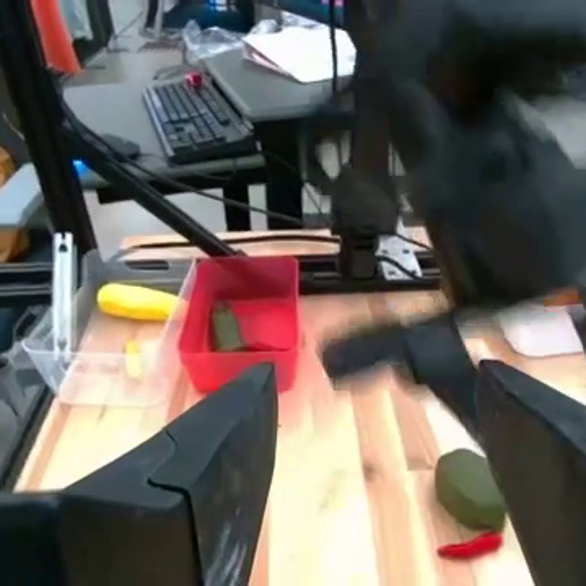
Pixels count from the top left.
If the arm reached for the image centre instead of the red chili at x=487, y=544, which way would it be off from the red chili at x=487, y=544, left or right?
left
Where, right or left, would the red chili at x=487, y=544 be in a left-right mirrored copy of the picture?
left
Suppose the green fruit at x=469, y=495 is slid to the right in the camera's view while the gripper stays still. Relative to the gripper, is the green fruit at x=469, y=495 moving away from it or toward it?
away from it
